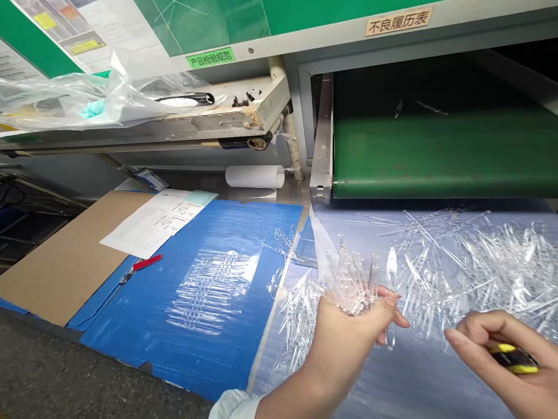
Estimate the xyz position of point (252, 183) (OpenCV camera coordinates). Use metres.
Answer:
(-0.079, -0.102, 0.541)

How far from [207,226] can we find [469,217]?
2.085ft

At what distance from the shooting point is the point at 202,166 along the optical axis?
25.92 inches

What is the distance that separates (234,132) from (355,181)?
23.8 cm

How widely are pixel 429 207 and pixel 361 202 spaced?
0.151 metres

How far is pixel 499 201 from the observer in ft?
1.309

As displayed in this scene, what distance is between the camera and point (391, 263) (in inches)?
7.79

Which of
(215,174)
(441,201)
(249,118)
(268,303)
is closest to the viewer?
(249,118)

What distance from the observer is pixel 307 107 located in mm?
414

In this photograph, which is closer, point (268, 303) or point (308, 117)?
point (268, 303)

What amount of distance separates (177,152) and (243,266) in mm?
595

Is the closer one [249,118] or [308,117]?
[249,118]

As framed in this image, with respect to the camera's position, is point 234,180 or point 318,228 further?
point 234,180

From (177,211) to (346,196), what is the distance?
1.675 feet

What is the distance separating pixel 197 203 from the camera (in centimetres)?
60.1

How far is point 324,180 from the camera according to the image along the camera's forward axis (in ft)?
1.168

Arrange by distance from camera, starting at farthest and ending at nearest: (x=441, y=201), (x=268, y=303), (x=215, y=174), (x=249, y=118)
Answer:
(x=215, y=174) > (x=441, y=201) > (x=268, y=303) > (x=249, y=118)

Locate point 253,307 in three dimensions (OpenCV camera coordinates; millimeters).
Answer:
(-50, 255, 357)

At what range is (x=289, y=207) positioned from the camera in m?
0.510

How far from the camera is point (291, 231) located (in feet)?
1.488

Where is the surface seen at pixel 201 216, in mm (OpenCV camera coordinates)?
(-235, 30, 558)

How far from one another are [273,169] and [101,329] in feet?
2.027

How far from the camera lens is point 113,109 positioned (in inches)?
9.72
